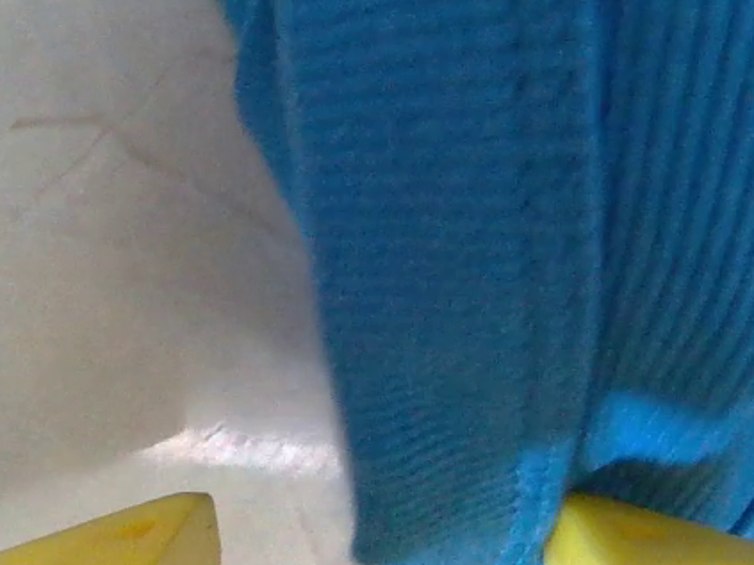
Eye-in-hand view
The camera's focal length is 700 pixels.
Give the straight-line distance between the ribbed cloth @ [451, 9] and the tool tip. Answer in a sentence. Measured from the fingertips, the ribbed cloth @ [451, 9] is 0.066 m away.
